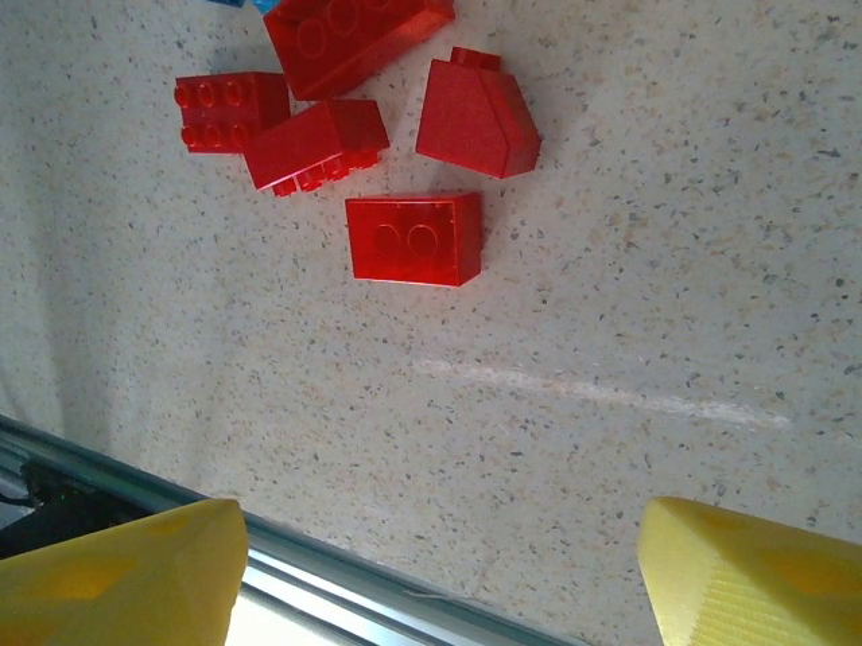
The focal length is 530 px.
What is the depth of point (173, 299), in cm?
31.6
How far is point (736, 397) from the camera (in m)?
0.18
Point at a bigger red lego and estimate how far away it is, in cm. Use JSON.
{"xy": [337, 137], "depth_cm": 18.5}
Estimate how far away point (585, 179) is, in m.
0.18
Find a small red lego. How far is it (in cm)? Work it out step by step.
Pixel: (418, 238)
Edges: (350, 243), (481, 238)
Apparent size = √((481 - 350)² + (243 - 238)²) = 131 px
Real size ≈ 5.1 cm
Distance from the camera = focal length · real size / apparent size = 530 · 5.1 / 131 = 20.6 cm
